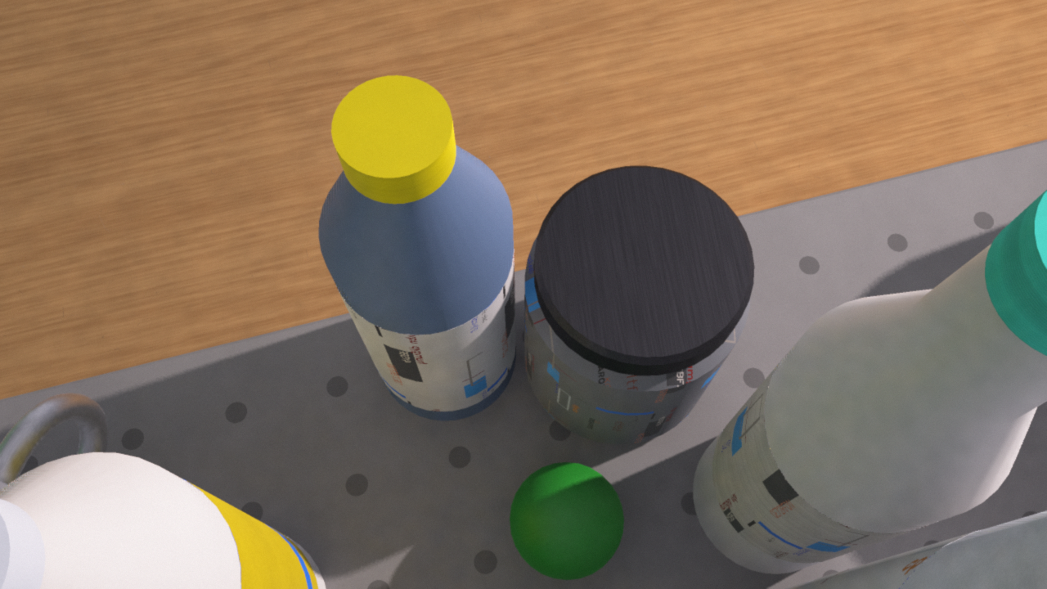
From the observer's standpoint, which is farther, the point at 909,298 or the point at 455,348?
the point at 455,348

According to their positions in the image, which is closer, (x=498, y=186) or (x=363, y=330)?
(x=498, y=186)

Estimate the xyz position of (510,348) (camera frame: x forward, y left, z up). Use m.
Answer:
(0.340, 0.005, -0.021)

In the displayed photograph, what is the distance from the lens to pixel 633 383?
28.8 cm

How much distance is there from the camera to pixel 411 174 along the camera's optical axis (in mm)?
214

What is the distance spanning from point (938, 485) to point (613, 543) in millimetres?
138

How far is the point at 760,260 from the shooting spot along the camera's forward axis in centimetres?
39.7

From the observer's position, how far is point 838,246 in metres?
0.400

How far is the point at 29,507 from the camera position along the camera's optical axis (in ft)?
0.622

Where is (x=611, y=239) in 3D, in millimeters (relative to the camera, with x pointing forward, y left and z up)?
(289, -29, 18)

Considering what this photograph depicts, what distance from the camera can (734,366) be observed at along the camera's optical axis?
1.240 ft

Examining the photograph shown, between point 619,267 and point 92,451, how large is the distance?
0.696 ft

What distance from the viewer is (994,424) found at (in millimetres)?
187

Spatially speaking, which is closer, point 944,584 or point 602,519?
point 944,584

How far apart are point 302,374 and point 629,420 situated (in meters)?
0.144

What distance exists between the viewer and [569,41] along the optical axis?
1401mm

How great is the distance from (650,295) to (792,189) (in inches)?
42.82

